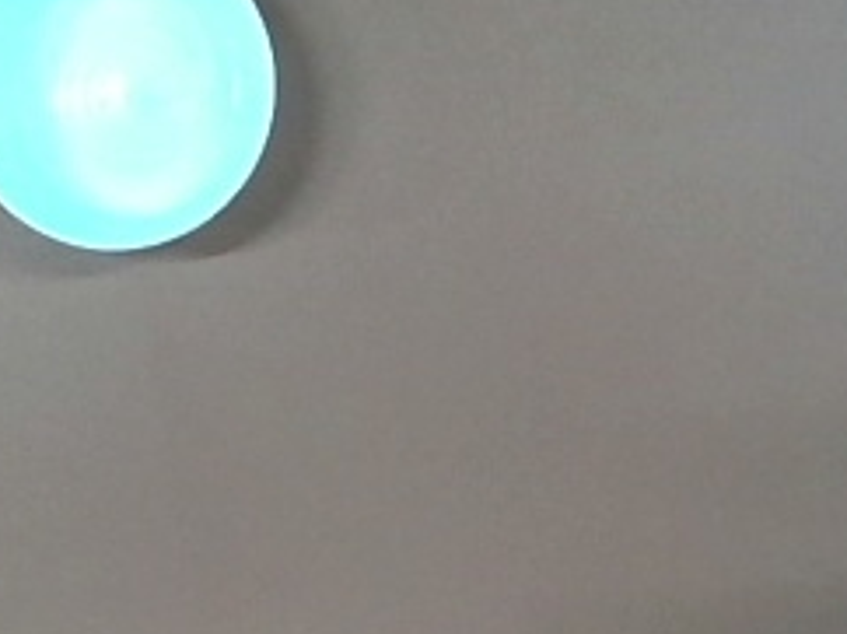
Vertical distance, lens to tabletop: 55.4 cm
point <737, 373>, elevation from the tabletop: 0.0 cm
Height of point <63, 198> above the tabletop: 1.9 cm
